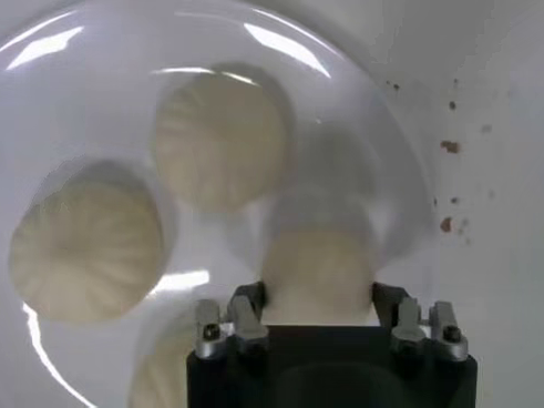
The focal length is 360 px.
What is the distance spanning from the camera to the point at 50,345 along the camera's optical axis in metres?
0.242

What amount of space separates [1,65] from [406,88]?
0.816 ft

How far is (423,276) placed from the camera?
0.822 feet

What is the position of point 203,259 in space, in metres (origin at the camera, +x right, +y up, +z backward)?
(-0.045, -0.037, -0.244)

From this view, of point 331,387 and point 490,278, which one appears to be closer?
point 331,387

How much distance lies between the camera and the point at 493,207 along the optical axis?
0.257 metres

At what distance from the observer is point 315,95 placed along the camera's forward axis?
23.5cm

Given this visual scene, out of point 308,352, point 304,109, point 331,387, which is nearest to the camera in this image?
point 331,387

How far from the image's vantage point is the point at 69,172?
0.234 meters

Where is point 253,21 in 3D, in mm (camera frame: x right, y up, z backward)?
(-11, 110, -221)

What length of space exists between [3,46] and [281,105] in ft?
0.524

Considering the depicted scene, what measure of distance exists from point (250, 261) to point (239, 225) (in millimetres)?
25

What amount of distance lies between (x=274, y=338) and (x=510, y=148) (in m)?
0.225

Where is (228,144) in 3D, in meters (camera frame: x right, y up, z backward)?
(-0.025, 0.035, -0.221)

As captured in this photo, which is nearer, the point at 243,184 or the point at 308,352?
the point at 308,352

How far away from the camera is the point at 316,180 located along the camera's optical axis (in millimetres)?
243

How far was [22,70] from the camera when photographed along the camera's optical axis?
0.220 meters

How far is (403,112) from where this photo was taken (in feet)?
0.820

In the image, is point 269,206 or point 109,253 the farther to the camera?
point 269,206

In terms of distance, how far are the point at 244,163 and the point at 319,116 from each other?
0.060 metres

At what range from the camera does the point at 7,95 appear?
0.725ft

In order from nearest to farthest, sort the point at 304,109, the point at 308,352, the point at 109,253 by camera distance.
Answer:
the point at 308,352
the point at 109,253
the point at 304,109

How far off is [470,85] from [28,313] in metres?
0.335
